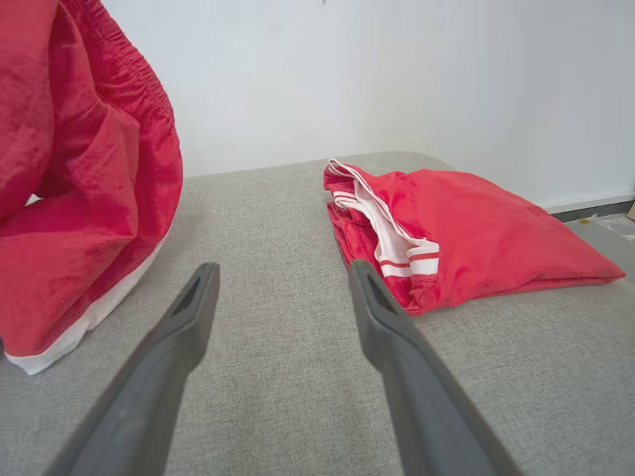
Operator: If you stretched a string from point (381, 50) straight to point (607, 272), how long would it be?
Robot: 525 millimeters.
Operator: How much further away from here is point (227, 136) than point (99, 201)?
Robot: 435 millimeters.
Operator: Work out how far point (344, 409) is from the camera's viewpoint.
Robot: 175 millimeters.
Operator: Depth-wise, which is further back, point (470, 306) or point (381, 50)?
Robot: Point (381, 50).
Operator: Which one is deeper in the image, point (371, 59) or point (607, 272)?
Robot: Point (371, 59).
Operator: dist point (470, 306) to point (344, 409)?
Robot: 120 millimeters.
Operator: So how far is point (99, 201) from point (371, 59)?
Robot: 574 millimeters.
